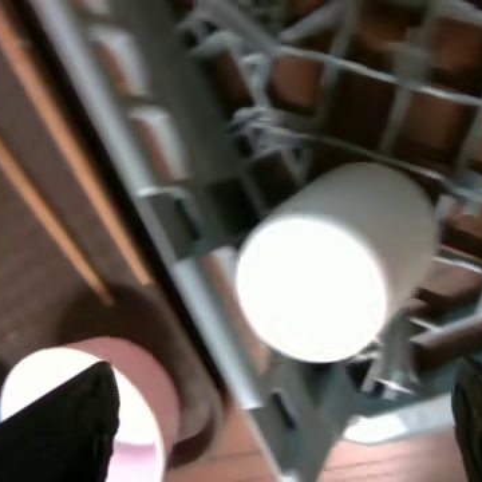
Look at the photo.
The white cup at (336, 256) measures five centimetres across.
